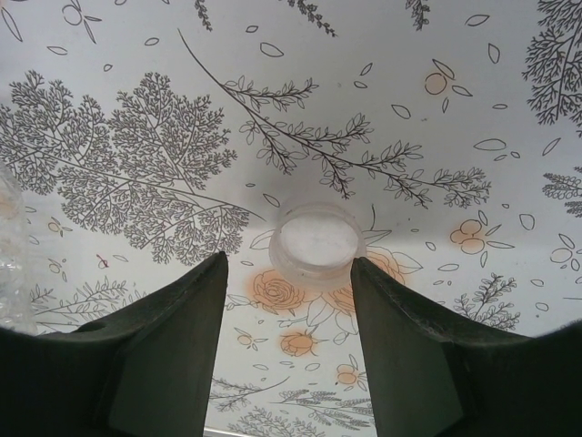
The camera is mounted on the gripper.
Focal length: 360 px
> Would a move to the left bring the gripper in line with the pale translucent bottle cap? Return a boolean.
False
